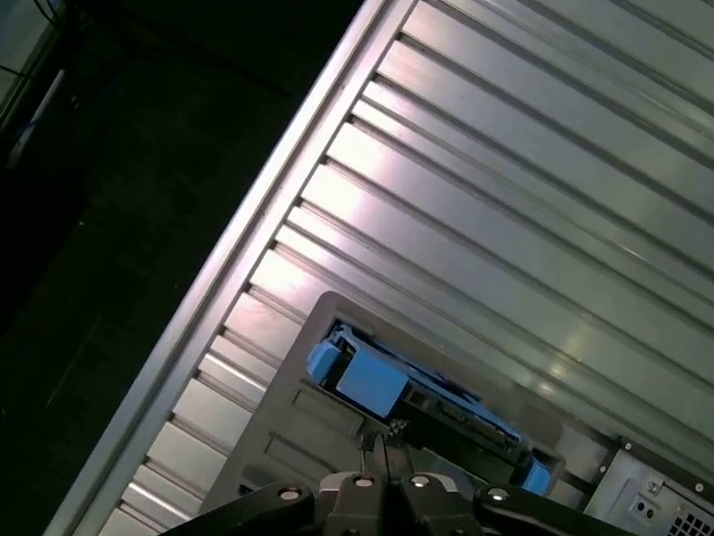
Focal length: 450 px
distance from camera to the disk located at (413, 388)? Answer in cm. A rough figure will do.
Approx. 20cm
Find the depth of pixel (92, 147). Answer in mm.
Approx. 1169mm
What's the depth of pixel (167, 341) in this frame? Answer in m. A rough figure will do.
Approx. 0.35m
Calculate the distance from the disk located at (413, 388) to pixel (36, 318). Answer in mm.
Approx. 1267mm
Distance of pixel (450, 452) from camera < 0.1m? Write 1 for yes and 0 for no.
0
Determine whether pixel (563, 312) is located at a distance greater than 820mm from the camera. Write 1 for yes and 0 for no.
0
